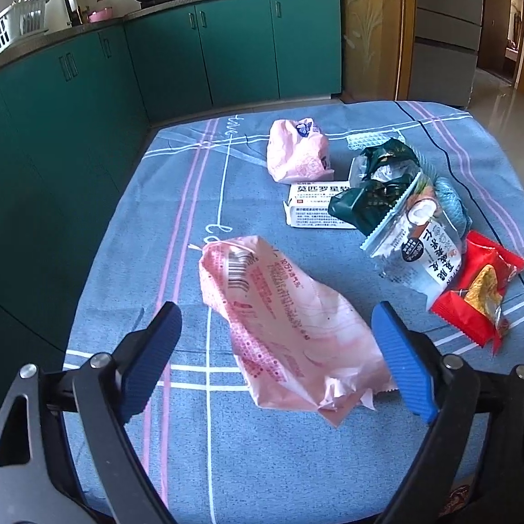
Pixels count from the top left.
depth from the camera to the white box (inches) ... 10
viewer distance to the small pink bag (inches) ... 10
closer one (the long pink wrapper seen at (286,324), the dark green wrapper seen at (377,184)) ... long pink wrapper
